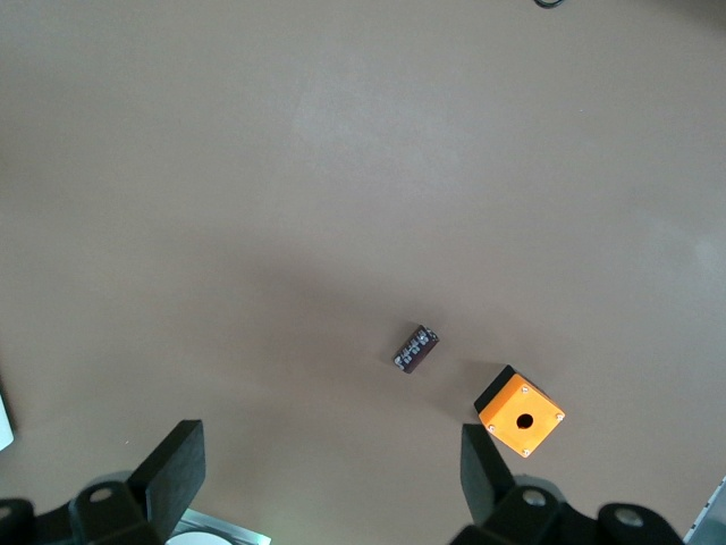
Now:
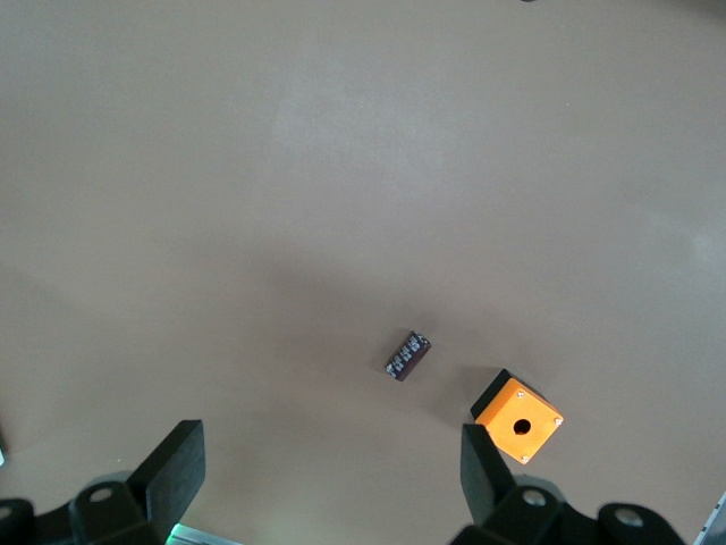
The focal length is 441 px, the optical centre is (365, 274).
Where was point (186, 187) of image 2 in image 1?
[205, 176]
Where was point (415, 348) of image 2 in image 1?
[424, 341]
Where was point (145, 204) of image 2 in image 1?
[164, 191]
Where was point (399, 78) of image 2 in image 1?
[419, 78]
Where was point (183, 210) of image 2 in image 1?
[201, 198]
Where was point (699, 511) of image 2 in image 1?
[690, 510]
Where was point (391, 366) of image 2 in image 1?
[400, 358]
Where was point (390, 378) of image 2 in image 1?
[398, 370]
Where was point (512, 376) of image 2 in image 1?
[516, 372]
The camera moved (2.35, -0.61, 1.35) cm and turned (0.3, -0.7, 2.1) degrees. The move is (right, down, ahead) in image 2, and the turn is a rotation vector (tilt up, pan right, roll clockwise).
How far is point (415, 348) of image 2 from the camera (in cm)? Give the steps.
Match in image 1: (424, 341)
Lens distortion: small
Corrected for the turn = (424, 341) rotated by (-0.3, 0.7, -2.1) degrees = (432, 341)
Shift in x = 432 - 415 = 17 px
Pixels from centre = 432 - 365 = 67 px
Depth = (focal length * move right - pixels from centre * move ahead) / shift = (441 * 2.35 - 67 * 1.35) / 17 = (1036.35 - 90.45) / 17 = 945.9 / 17 = 55.6 cm
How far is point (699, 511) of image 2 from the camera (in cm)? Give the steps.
Match in image 1: (690, 510)
Lens distortion: small
Corrected for the turn = (690, 510) rotated by (-0.3, 0.7, -2.1) degrees = (708, 503)
Shift in x = 708 - 699 = 9 px, too small to triangulate
Depth by eye ~ 62.2 cm
